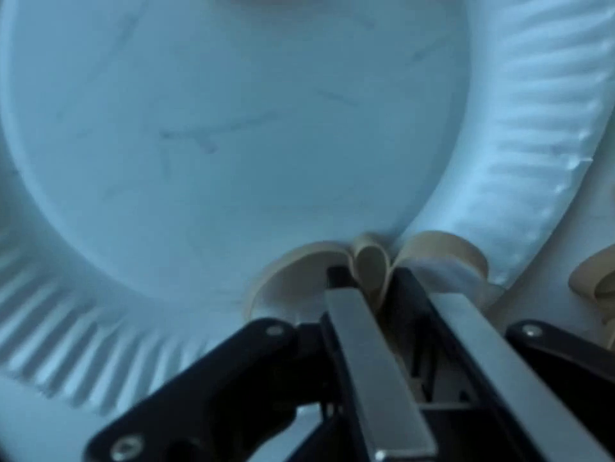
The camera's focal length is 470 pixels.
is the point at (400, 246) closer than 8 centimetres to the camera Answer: No
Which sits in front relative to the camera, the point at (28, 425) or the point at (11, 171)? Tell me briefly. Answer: The point at (11, 171) is closer.
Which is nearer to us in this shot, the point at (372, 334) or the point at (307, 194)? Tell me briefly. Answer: Looks like the point at (372, 334).
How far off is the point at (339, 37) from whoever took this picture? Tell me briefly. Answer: The depth is 15.1 centimetres.
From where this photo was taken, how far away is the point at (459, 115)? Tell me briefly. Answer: About 16.4 centimetres.
